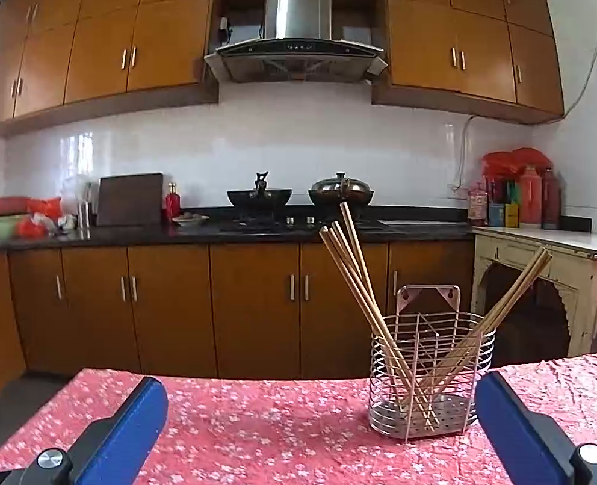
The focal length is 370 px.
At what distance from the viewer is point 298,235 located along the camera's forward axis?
1524 millimetres

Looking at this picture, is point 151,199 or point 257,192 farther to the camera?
point 151,199

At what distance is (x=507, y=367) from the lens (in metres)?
0.532

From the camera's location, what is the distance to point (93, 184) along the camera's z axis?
201.0 cm

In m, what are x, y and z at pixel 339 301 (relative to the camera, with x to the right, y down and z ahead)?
(0.175, 0.249, 1.562)

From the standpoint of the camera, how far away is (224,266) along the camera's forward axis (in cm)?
153.0

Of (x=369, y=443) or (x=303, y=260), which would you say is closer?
(x=369, y=443)

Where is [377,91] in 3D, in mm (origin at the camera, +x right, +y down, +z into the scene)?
(420, -843, 1906)

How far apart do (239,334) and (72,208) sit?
133.9 cm

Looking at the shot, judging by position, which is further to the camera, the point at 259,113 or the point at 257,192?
the point at 259,113

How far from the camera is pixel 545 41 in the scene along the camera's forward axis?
64.86 inches

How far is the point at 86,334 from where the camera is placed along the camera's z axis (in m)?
1.545

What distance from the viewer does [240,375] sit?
5.223 feet

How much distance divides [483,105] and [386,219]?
2.904 ft

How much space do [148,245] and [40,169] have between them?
1309mm

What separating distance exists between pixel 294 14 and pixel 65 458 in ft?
6.614

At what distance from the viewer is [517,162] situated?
6.107ft
